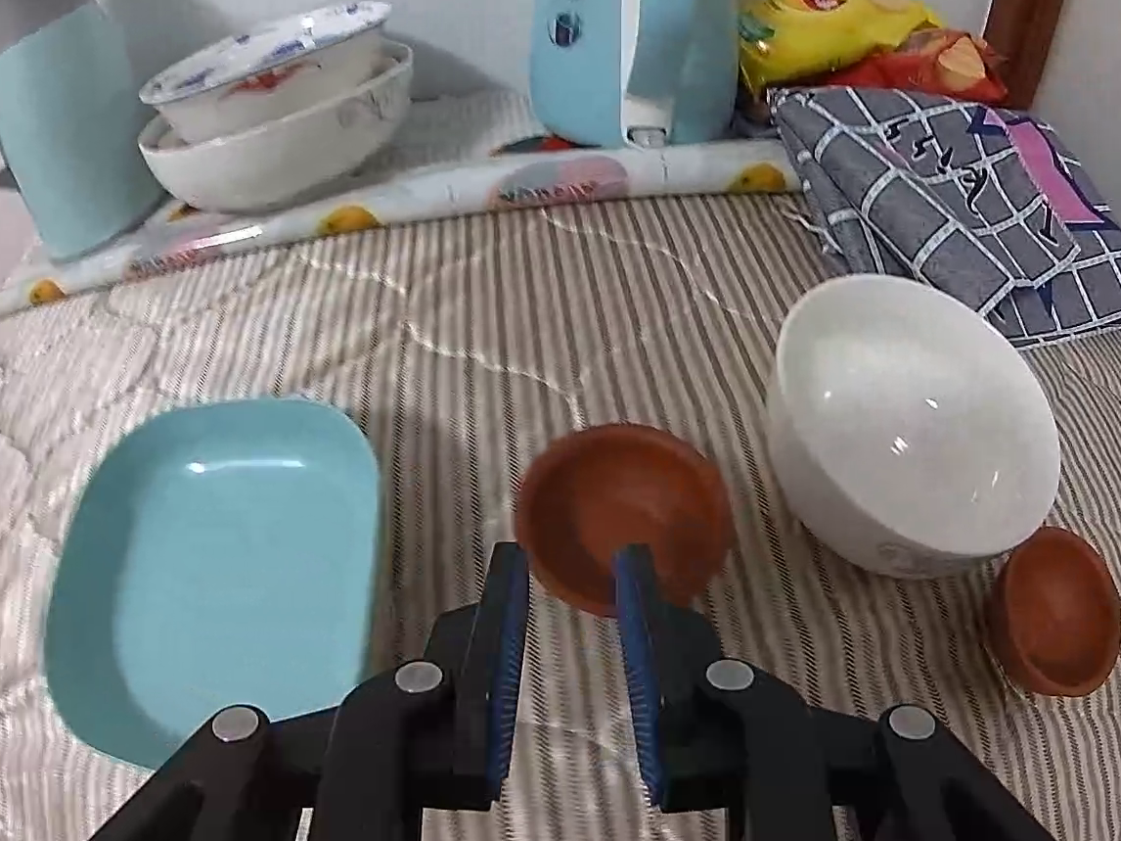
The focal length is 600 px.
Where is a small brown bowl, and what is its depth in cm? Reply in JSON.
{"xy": [625, 503], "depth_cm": 21.4}
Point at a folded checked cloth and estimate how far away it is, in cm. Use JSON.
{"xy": [963, 200], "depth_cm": 29.3}
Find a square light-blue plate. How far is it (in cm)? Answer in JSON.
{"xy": [214, 577], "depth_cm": 19.6}
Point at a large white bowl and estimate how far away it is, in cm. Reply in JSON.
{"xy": [914, 425], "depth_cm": 22.2}
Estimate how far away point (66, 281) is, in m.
0.300
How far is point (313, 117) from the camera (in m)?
0.274
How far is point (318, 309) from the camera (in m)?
0.293
